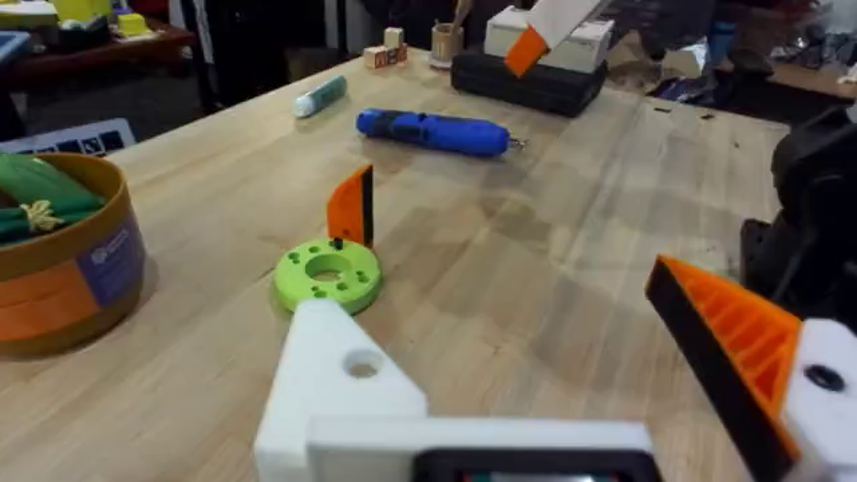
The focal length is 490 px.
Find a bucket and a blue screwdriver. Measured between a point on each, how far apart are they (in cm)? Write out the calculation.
Bucket: pixel (60, 268), depth ≈ 31.6 cm
Blue screwdriver: pixel (431, 130), depth ≈ 63.1 cm
Gap in the image plane ≈ 29.5 cm
Depth gap = 63.1 − 31.6 = 31.5 cm
Straight-line distance = √(gap in the image plane² + depth gap²) = √(29.5² + 31.5²) = 43.2 cm
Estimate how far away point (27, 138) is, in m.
1.26
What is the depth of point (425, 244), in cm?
48.3
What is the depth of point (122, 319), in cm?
38.2
